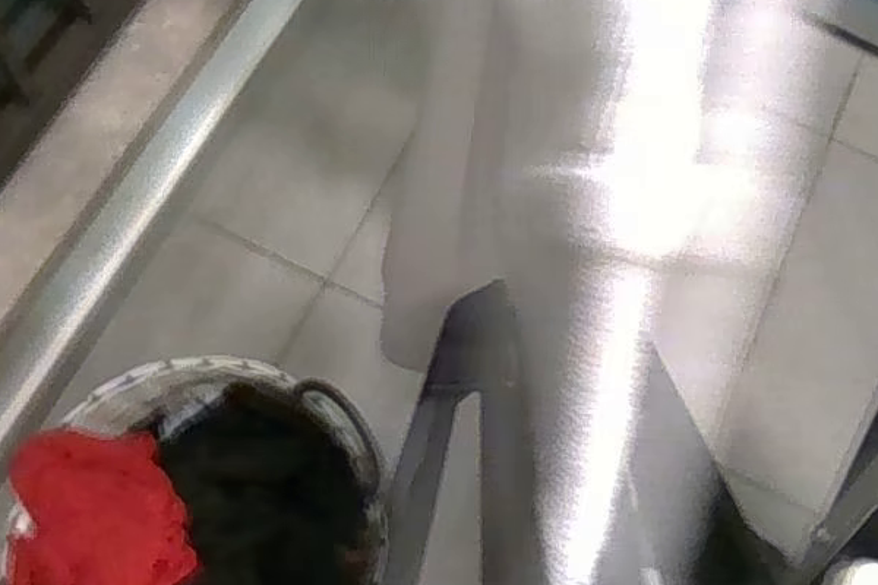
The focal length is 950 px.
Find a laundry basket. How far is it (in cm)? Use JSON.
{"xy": [174, 386], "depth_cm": 97.8}
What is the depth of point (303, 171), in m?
1.46
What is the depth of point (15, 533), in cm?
90.1
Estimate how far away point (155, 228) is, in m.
1.34
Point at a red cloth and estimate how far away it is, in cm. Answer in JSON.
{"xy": [103, 557], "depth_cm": 88.0}
